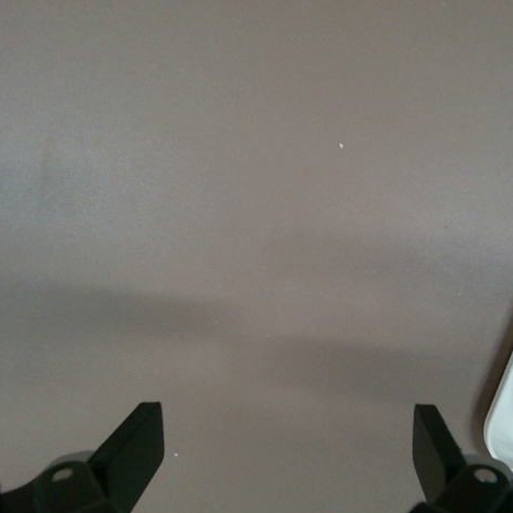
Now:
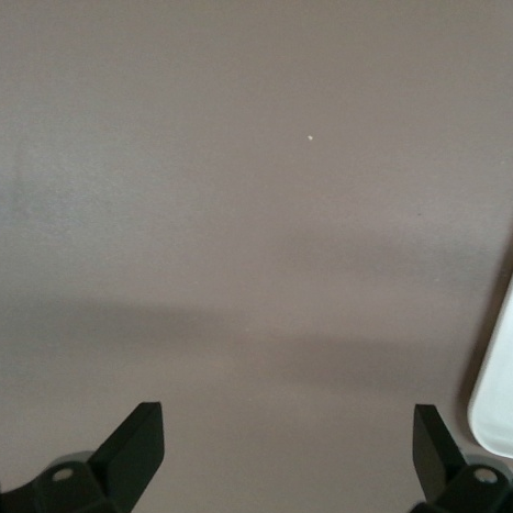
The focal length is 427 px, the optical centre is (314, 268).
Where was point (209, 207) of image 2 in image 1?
[236, 210]
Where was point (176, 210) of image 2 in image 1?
[202, 212]
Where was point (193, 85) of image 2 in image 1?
[227, 86]
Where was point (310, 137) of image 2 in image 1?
[341, 145]
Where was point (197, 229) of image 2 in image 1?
[222, 232]
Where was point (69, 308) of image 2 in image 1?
[90, 306]
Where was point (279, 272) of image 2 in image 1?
[303, 280]
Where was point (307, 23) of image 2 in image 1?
[343, 29]
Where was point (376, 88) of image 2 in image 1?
[409, 98]
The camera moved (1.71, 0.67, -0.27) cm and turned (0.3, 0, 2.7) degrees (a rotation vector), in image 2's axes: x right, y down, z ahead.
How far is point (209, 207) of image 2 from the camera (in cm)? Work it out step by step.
In image 1: (236, 210)
Lens distortion: small
With the camera's turn undone = (236, 210) rotated by (-0.3, 0, -2.7) degrees = (233, 216)
Disparity in x = 233 - 209 = 24 px
Pixels from centre = 233 - 314 = -81 px
Depth = (focal length * move right - pixels from centre * move ahead) / disparity = (427 * 1.71 - (-81) * (-0.27)) / 24 = (730.17 - 21.87) / 24 = 708.3 / 24 = 29.5 cm
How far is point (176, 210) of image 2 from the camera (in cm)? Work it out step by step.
In image 1: (202, 212)
Lens distortion: small
With the camera's turn undone = (202, 212) rotated by (-0.3, 0, -2.7) degrees = (200, 220)
Disparity in x = 200 - 176 = 24 px
Pixels from centre = 200 - 314 = -114 px
Depth = (focal length * move right - pixels from centre * move ahead) / disparity = (427 * 1.71 - (-114) * (-0.27)) / 24 = (730.17 - 30.78) / 24 = 699.39 / 24 = 29.1 cm
